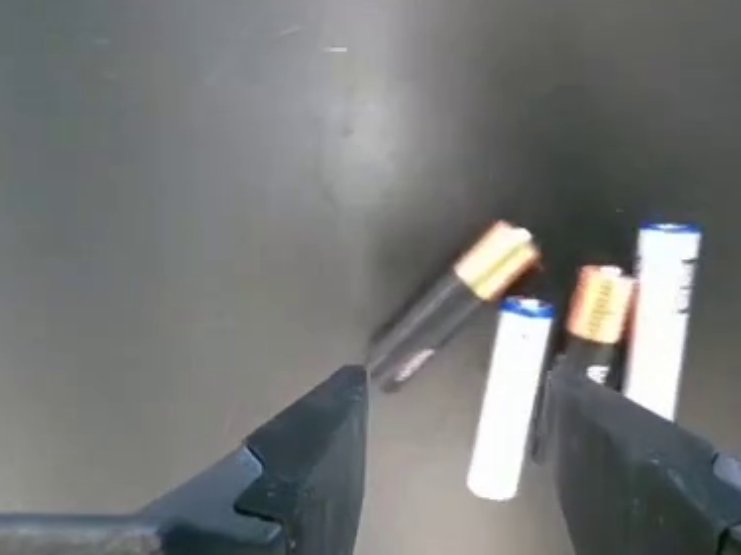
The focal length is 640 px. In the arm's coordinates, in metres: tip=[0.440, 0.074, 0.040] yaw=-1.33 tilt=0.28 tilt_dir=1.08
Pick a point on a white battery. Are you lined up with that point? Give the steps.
White battery: at (524, 330)
Going straight down, the gripper lands at: (475, 358)
Offset right in the image ≈ 0.010 m
Offset up in the image ≈ 0.008 m
Image right, in the arm's axes = (cos(yaw), sin(yaw)) = (cos(-1.33), sin(-1.33)) = (0.238, -0.971)
Image up, in the arm's axes = (-sin(yaw), cos(yaw)) = (0.971, 0.238)
Move = offset right × image right + offset up × image up = 0.010 × (0.238, -0.971) + 0.008 × (0.971, 0.238) = (0.010, -0.008) m
Goal = tip + move = (0.440, 0.074) + (0.010, -0.008) = (0.450, 0.066) m
Length of the move = √(0.010² + (-0.008)²) = 0.013 m
Lined up (within 0.02 m)? 0.013 < 0.02, so yes
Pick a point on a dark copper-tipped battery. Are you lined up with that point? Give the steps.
Dark copper-tipped battery: at (498, 260)
Going straight down, the gripper lands at: (475, 358)
Offset right in the image ≈ 0.005 m
Offset up in the image ≈ 0.022 m
Image right, in the arm's axes = (cos(yaw), sin(yaw)) = (cos(-1.33), sin(-1.33)) = (0.238, -0.971)
Image up, in the arm's axes = (-sin(yaw), cos(yaw)) = (0.971, 0.238)
Move = offset right × image right + offset up × image up = 0.005 × (0.238, -0.971) + 0.022 × (0.971, 0.238) = (0.023, 0.000) m
Goal = tip + move = (0.440, 0.074) + (0.023, 0.000) = (0.463, 0.074) m
Length of the move = √(0.023² + 0.000²) = 0.023 m
Lined up (within 0.02 m)? 0.023 ≥ 0.02, so no
